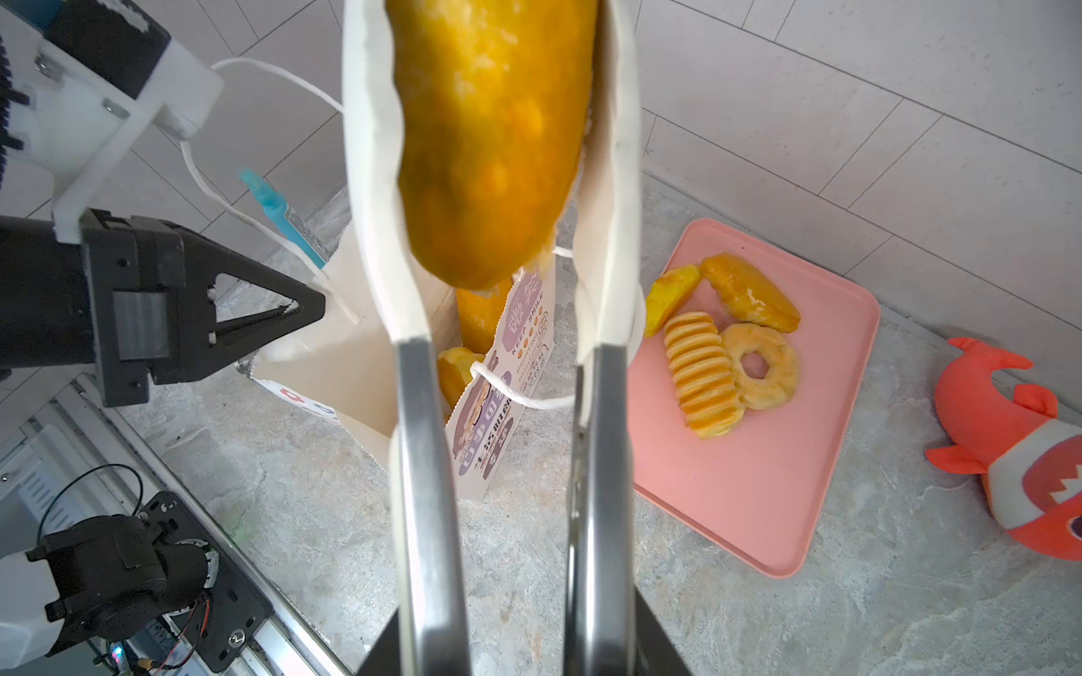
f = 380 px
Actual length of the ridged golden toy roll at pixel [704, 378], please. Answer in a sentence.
The longest side of the ridged golden toy roll at pixel [704, 378] is approximately 14.1 cm.

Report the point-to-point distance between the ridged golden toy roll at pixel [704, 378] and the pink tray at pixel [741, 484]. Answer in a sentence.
The distance separating the ridged golden toy roll at pixel [704, 378] and the pink tray at pixel [741, 484] is roughly 12.5 cm.

